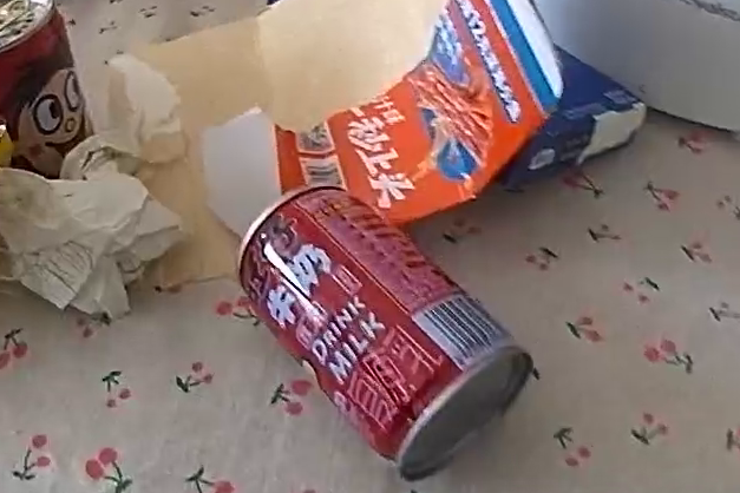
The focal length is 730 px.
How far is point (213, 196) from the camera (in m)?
0.257
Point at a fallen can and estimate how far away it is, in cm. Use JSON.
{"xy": [381, 326], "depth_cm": 19.3}
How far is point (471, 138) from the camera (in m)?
0.236
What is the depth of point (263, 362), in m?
0.242
